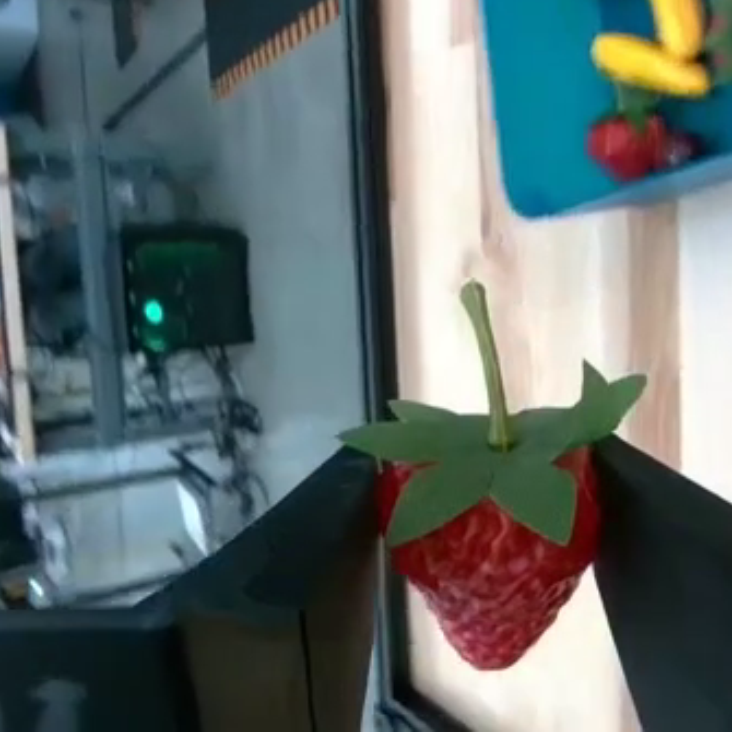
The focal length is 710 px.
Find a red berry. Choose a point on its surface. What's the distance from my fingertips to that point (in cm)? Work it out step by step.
Where the fingertips would meet: pixel (481, 468), depth ≈ 11.0 cm
Red berry: pixel (492, 577), depth ≈ 9.0 cm
Forward = object depth - fingertip depth = 9.0 - 11.0 = -2.0 cm
Right of the fingertips ≈ 0.0 cm
Down from the fingertips ≈ 1.1 cm
Total distance = sqrt(forward^2 + right^2 + down^2) = sqrt((-2.0)^2 + 0.0^2 + 1.1^2) = 2.3 cm
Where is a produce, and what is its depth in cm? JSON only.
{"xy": [682, 7], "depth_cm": 28.3}
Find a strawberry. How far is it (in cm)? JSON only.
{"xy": [488, 483], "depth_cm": 9.1}
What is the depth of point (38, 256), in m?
2.882
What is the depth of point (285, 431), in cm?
282.0
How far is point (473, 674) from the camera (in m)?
0.460
